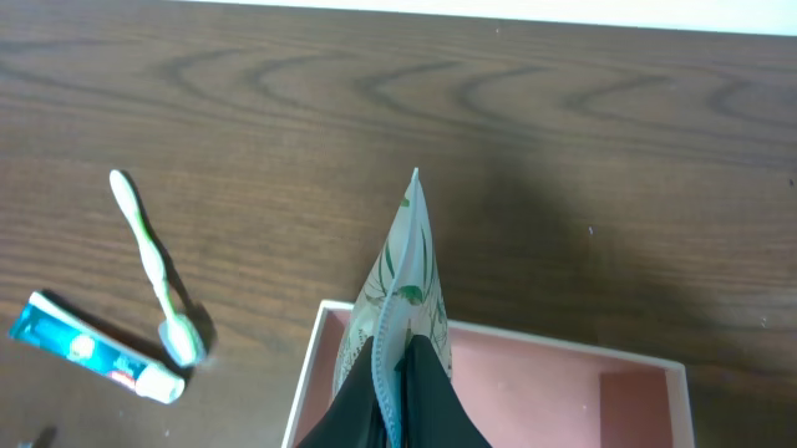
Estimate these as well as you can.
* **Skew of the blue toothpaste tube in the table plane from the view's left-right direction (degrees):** 25 degrees
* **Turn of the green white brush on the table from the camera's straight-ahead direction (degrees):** 35 degrees
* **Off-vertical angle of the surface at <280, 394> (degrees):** 90 degrees
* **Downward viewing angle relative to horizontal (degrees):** 68 degrees
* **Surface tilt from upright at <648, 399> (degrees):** 1 degree
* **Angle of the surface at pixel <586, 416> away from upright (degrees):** 89 degrees
